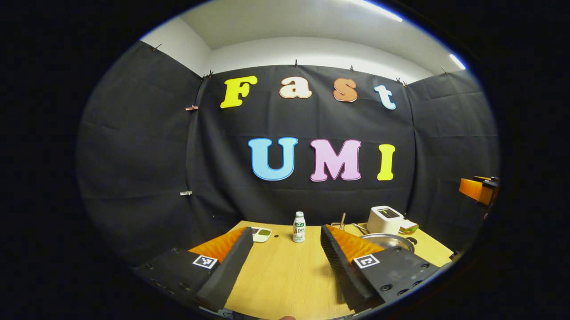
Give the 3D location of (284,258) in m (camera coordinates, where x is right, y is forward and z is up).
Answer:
(-0.003, 0.501, -0.481)

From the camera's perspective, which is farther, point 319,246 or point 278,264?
point 319,246

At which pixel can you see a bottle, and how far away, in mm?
(299, 227), 631 mm

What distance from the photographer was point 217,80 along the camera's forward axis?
1.018 meters

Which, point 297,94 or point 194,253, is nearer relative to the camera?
point 194,253

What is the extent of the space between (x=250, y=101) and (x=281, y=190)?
30.48 inches

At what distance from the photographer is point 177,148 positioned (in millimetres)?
827

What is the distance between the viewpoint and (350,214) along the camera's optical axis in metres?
0.875

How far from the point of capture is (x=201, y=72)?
105.8 centimetres

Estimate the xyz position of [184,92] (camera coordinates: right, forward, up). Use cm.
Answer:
(-83.6, 81.8, 66.3)

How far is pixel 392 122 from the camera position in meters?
0.833

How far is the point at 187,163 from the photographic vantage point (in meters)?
0.909

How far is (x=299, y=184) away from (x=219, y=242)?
84.9cm

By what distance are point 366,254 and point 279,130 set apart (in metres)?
0.929

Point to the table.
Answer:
(285, 275)

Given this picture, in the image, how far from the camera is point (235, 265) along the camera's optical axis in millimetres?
80

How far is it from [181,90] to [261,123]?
79.2 cm

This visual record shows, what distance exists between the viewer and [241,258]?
0.311 ft

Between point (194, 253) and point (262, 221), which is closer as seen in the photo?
point (194, 253)
